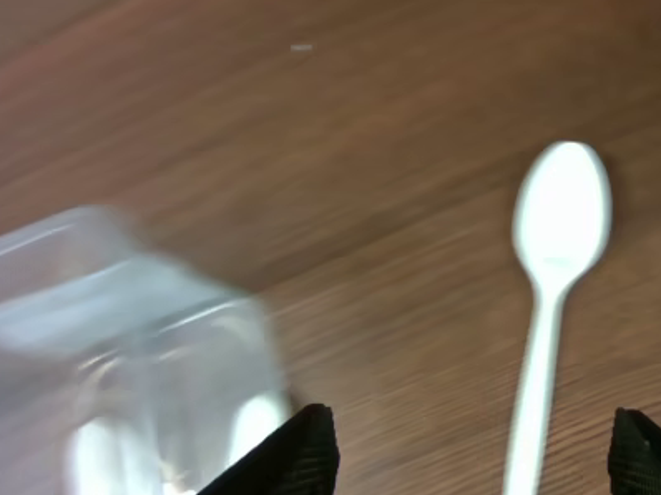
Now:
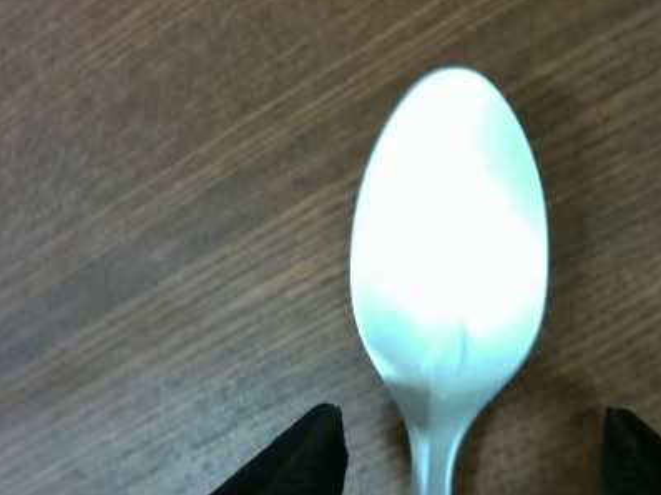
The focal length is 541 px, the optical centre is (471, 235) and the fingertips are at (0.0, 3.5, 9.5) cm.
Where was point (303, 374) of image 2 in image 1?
[483, 270]
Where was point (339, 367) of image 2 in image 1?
[501, 269]
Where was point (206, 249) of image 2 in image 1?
[437, 212]
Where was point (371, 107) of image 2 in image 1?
[528, 154]
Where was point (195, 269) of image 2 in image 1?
[431, 221]
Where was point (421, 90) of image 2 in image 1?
[557, 149]
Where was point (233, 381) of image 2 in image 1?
[448, 271]
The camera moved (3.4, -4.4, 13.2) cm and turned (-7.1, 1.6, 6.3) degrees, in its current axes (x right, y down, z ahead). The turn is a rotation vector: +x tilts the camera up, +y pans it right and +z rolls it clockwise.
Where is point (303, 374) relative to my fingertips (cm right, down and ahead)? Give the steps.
Match in image 1: (483, 270)
Lens distortion: small
Without the rotation = (483, 270) rotated by (7.1, -1.6, -6.3) degrees = (468, 202)
Shift in y = 202 − 374 = -172 px
Pixels from centre = 202 − 235 = -33 px
Depth = (focal length × move down − pixels from centre × move ahead) / shift = (541 × (-4.4) − (-33) × 13.2) / (-172) = (-2380.4 − (-435.6)) / (-172) = -1944.8 / (-172) = 11.3 cm
Right of the camera = (x − centre x) × depth / focal length = (303 − 471) × 11.3 / 541 = -3.5 cm
Down from the camera = (y − centre y) × depth / focal length = (374 − 235) × 11.3 / 541 = 2.9 cm
Offset = (right, down, depth) − fingertips = (-3.5, 2.9, 11.3) − (0.0, 3.5, 9.5) = (-3.5, -0.6, 1.8) cm
If I closed now, would that point be between the fingertips? no
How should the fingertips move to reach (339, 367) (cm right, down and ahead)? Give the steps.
Match in image 1: (501, 269)
Lens distortion: small
Without the rotation = (501, 269) rotated by (7.1, -1.6, -6.3) degrees = (486, 199)
Shift in y = 199 − 367 = -168 px
Pixels from centre = 199 − 235 = -36 px
Depth = (focal length × move down − pixels from centre × move ahead) / shift = (541 × (-4.4) − (-36) × 13.2) / (-168) = (-2380.4 − (-475.2)) / (-168) = -1905.2 / (-168) = 11.3 cm
Right of the camera = (x − centre x) × depth / focal length = (339 − 471) × 11.3 / 541 = -2.8 cm
Down from the camera = (y − centre y) × depth / focal length = (367 − 235) × 11.3 / 541 = 2.8 cm
Offset = (right, down, depth) − fingertips = (-2.8, 2.8, 11.3) − (0.0, 3.5, 9.5) = (-2.8, -0.7, 1.8) cm
If I closed now, would that point be between the fingertips? no
